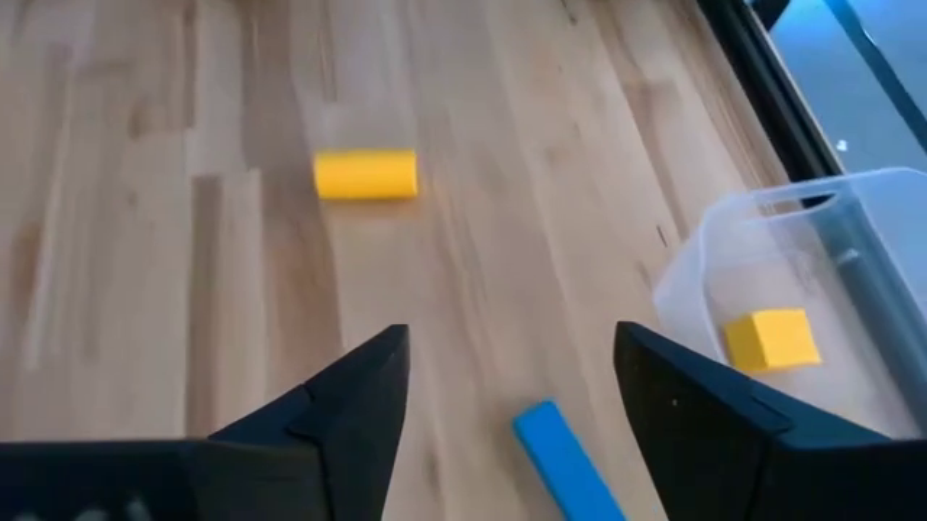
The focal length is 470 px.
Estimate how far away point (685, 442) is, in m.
0.077
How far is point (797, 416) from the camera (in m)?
0.064
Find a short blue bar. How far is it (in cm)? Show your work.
Position in the image: (565, 460)
Endpoints: (545, 483), (588, 457)
Size in the image = √((588 - 545)² + (483 - 457)²) = 50 px
Actual size ≈ 2.6 cm
Distance = focal length × actual size / size in the image = 470 × 2.6 / 50 = 24.4 cm
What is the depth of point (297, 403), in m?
0.069
